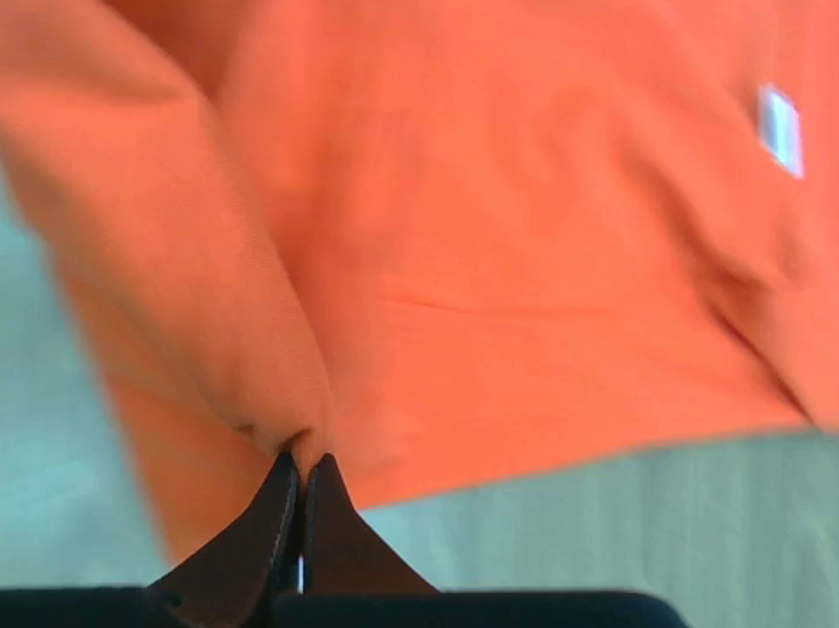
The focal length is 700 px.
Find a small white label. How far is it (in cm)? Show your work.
Pixel: (778, 121)
Edge pixels: (778, 90), (782, 166)
Apparent span = √((782 - 778)² + (166 - 90)²) = 76 px
Real span ≈ 2.7 cm
Distance from the camera = focal length × real span / apparent span = 700 × 2.7 / 76 = 24.9 cm
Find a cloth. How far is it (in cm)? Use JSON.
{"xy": [447, 223], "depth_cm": 24.4}
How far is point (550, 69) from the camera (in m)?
0.241
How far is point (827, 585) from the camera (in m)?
0.287
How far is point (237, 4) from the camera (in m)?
0.222
